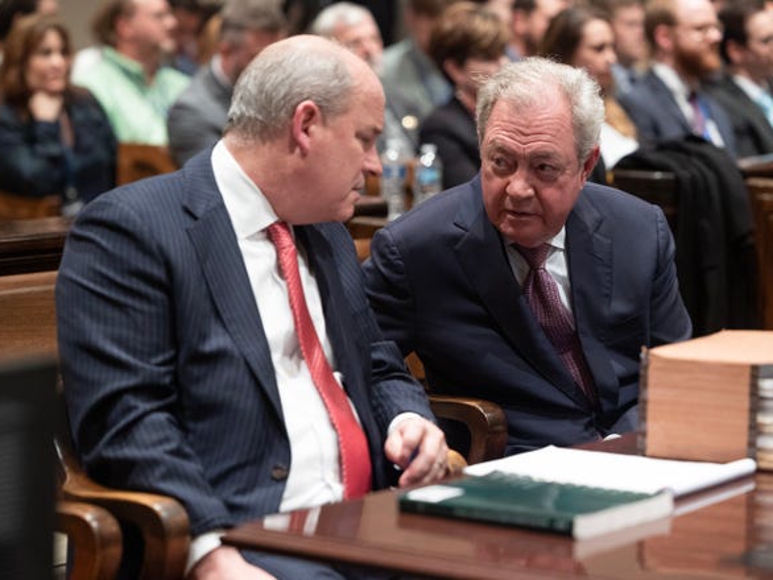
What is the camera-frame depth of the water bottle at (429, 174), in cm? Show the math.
Edges: (427, 143), (427, 199)
True size parallel to the image plane ≈ 19.9 cm
Apparent size = 199 - 143 = 56 px
Focal length ≈ 1660 px
Distance from the camera = focal length * true size / apparent size = 1660 * 19.9 / 56 = 589.9 cm
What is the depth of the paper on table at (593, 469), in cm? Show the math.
Edges: (478, 464), (740, 478)
True size parallel to the image plane ≈ 35.8 cm
Apparent size = sqrt((740 - 478)^2 + (478 - 464)^2) = 262 px
Distance from the camera = focal length * true size / apparent size = 1660 * 35.8 / 262 = 226.8 cm
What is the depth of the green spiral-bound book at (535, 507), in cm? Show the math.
Edges: (406, 491), (658, 519)
True size parallel to the image plane ≈ 30.2 cm
Apparent size = sqrt((658 - 406)^2 + (519 - 491)^2) = 254 px
Distance from the camera = focal length * true size / apparent size = 1660 * 30.2 / 254 = 197.4 cm
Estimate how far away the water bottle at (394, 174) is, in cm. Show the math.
Edges: (394, 138), (392, 220)
True size parallel to the image plane ≈ 28.9 cm
Apparent size = sqrt((394 - 392)^2 + (220 - 138)^2) = 82 px
Distance from the camera = focal length * true size / apparent size = 1660 * 28.9 / 82 = 585.0 cm
